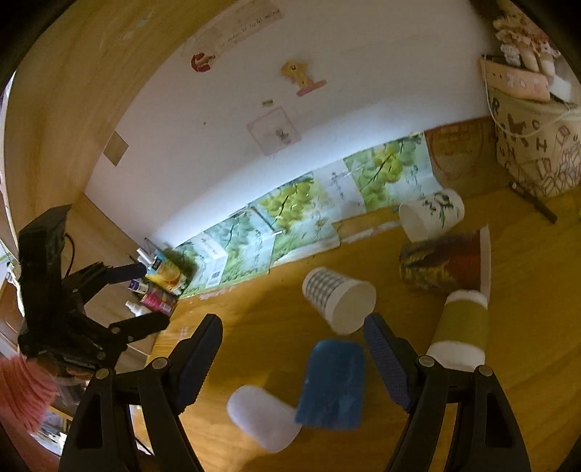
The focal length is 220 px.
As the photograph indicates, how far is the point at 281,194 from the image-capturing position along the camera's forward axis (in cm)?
42.8

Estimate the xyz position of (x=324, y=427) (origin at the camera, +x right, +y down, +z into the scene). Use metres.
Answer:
(0.029, 0.160, 0.164)

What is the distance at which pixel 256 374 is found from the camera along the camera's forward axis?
31.0cm

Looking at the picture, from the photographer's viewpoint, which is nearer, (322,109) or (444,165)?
(322,109)

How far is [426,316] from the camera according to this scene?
0.232 meters

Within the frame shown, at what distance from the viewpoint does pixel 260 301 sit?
1.330ft

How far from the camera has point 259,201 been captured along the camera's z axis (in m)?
0.445

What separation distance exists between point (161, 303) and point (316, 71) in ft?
2.144

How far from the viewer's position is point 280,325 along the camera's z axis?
0.349m

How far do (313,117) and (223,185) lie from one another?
0.723 feet

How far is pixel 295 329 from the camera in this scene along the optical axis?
32.8 cm

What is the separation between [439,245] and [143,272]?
1.109 feet

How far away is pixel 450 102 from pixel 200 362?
1.470ft

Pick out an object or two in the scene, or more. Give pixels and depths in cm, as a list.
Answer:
- blue cup (333,384): 19.5 cm
- white cup (261,417): 20.5 cm

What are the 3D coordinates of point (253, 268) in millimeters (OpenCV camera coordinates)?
(-88, 27, 479)

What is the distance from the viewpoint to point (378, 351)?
0.306 feet

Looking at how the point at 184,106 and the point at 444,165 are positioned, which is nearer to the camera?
the point at 184,106
